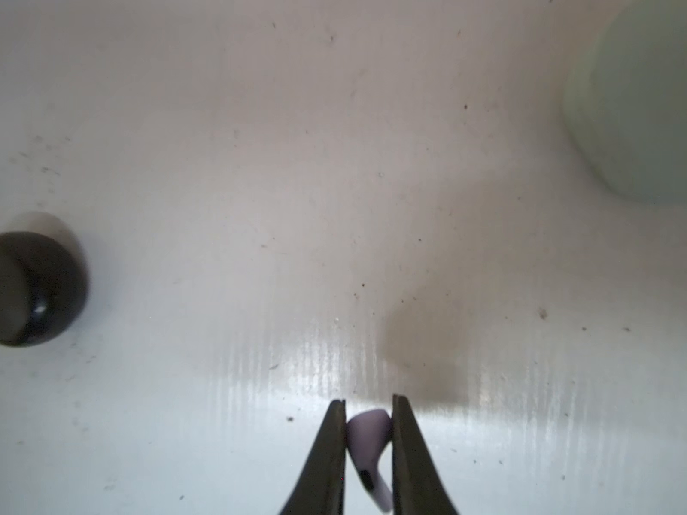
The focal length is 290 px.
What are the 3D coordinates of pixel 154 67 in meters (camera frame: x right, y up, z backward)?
(-0.081, 0.078, -0.132)

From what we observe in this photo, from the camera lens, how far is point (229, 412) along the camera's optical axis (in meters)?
0.139

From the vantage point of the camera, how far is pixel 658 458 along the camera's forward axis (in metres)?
0.100

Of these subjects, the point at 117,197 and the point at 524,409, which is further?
the point at 117,197

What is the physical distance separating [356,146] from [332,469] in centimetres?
9.9

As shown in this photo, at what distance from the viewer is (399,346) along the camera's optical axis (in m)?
0.120

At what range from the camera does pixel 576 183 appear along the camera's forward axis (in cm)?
9.8

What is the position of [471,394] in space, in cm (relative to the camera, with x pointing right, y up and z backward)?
(5.3, -5.2, -11.5)

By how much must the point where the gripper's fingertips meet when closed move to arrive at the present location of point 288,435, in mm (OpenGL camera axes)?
(-31, -27, -39)

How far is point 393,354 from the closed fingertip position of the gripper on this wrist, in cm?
3.1

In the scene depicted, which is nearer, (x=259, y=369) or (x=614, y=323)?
(x=614, y=323)

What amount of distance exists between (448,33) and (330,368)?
0.134m

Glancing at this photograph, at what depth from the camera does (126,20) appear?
0.436 ft

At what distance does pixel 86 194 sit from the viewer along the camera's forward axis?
14.5 cm

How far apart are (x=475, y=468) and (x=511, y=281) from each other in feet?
0.245

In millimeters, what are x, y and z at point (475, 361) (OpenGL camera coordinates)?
(54, -39, -114)

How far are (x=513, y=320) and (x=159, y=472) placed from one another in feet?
0.577

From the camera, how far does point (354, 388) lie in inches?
4.97

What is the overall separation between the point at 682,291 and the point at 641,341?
2.2 cm

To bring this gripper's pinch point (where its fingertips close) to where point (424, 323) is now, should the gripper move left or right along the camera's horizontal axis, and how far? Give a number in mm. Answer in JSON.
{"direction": "right", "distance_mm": 26}

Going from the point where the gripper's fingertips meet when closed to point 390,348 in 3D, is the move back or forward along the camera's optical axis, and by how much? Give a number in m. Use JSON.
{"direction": "forward", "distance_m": 0.026}

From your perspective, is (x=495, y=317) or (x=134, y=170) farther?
(x=134, y=170)

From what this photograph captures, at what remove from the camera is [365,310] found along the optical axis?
121mm

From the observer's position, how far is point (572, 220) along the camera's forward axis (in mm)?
100

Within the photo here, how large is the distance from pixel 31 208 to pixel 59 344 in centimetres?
6.3
